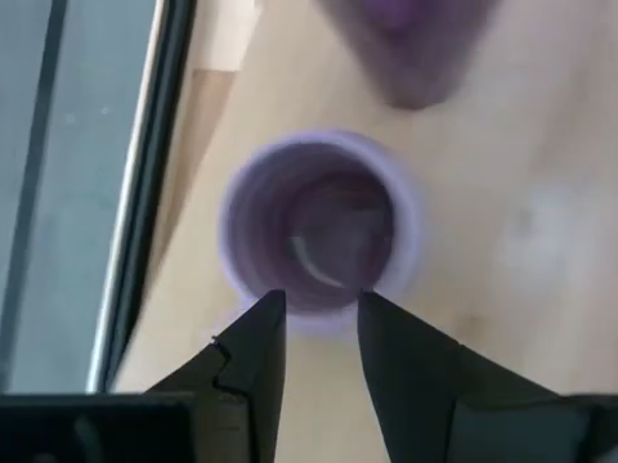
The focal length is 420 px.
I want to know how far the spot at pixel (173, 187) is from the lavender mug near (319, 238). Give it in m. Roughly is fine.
The distance from the spot at pixel (173, 187) to the lavender mug near (319, 238) is 0.16 m.

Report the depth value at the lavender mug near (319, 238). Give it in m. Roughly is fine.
The distance between the lens and the lavender mug near (319, 238) is 0.27 m.

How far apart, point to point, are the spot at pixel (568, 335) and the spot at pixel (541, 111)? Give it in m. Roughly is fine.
The Euclidean distance from the spot at pixel (568, 335) to the spot at pixel (541, 111) measures 0.14 m.

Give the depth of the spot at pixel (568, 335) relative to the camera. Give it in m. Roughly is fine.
The estimated depth of the spot at pixel (568, 335) from the camera is 0.27 m.

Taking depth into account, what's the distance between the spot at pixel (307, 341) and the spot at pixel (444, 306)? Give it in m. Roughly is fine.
A string stretched from the spot at pixel (307, 341) to the spot at pixel (444, 306) would measure 0.09 m.

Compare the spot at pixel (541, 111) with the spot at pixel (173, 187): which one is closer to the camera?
Checking the spot at pixel (541, 111) against the spot at pixel (173, 187), the one with less depth is the spot at pixel (541, 111).

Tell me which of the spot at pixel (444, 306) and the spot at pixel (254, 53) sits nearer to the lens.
Of the spot at pixel (444, 306) and the spot at pixel (254, 53), the lower depth value goes to the spot at pixel (444, 306).

